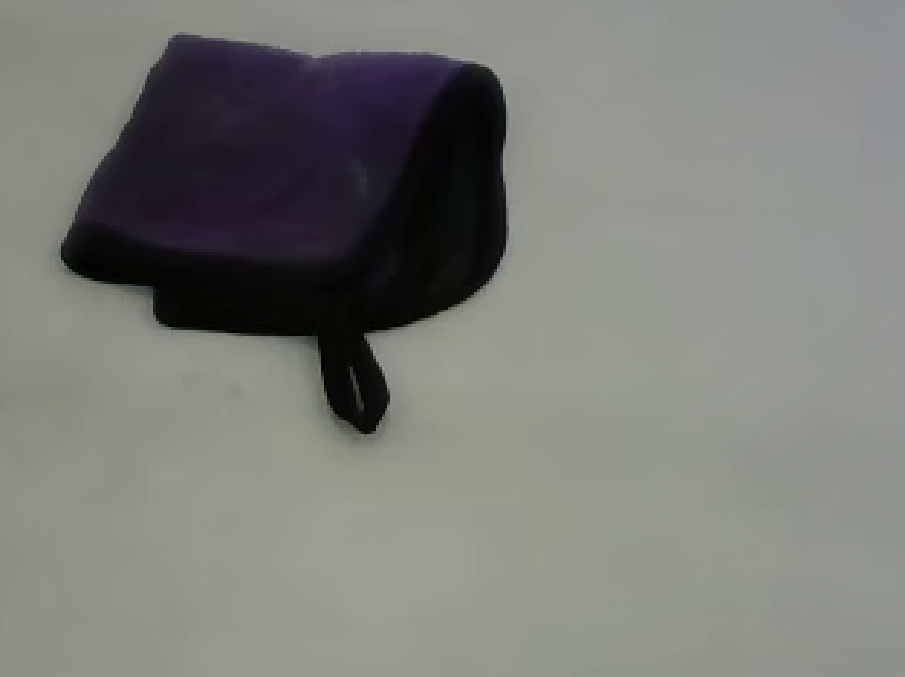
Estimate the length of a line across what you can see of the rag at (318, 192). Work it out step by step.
True size ≈ 13.7 cm
Edges: (140, 93), (484, 284)
Apparent size = √((484 - 140)² + (284 - 93)²) = 393 px
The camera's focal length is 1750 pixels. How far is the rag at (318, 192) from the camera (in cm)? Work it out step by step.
Distance = focal length × true size / apparent size = 1750 × 13.7 / 393 = 61.0 cm
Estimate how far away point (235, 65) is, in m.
0.607
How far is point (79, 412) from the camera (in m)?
0.548
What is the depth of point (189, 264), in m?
0.568
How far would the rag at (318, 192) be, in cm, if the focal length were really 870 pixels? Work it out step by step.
Distance = focal length × true size / apparent size = 870 × 13.7 / 393 = 30.3 cm
